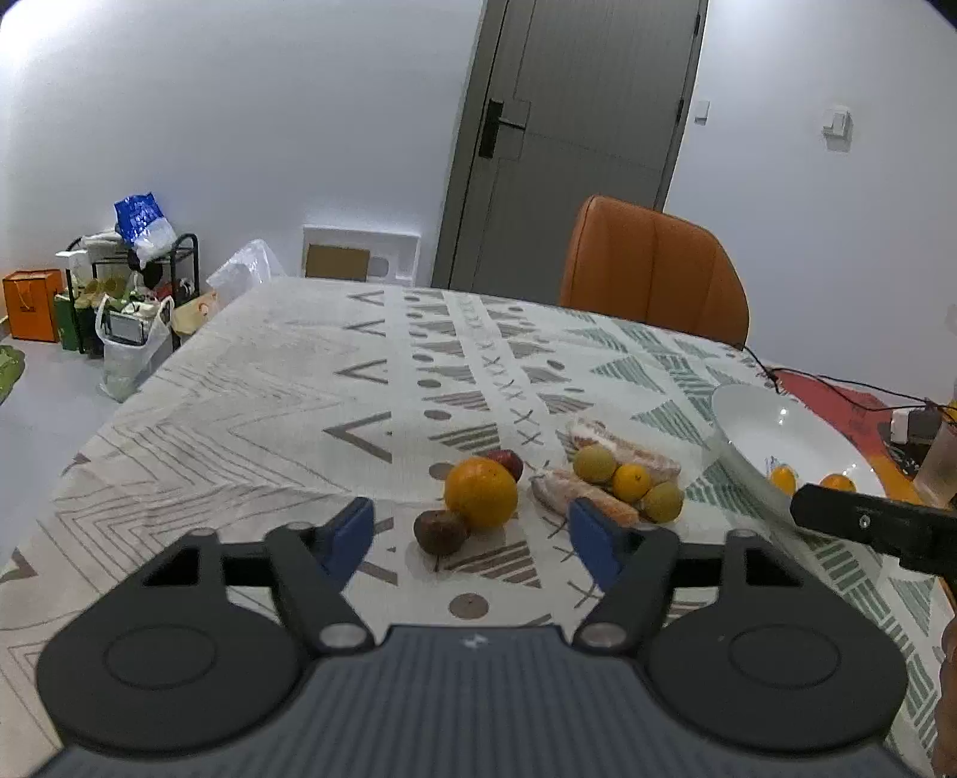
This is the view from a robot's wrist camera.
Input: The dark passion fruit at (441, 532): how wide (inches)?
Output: about 1.0 in
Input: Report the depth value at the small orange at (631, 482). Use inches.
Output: about 10.6 in
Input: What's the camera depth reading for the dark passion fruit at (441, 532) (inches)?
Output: about 8.2 in
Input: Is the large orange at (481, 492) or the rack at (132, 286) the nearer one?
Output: the large orange
